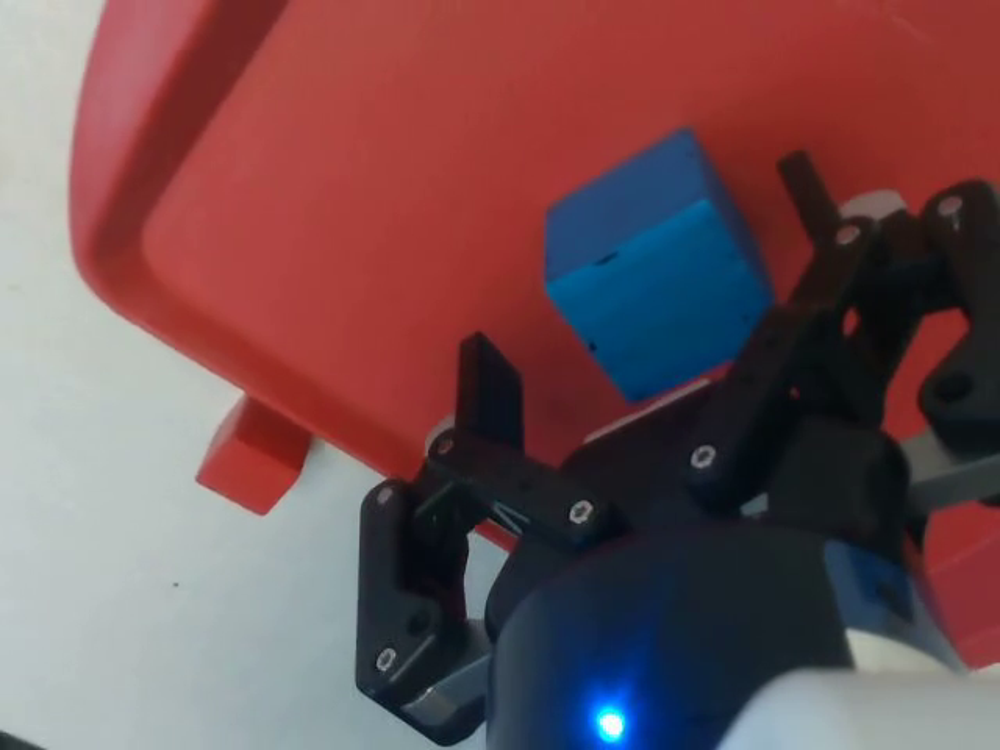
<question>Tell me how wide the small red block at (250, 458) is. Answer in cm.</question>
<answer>Maybe 3.4 centimetres.</answer>
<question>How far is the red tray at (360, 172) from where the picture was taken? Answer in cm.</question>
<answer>The depth is 28.9 centimetres.</answer>
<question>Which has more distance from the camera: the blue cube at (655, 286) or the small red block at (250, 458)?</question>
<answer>Farther: the small red block</answer>
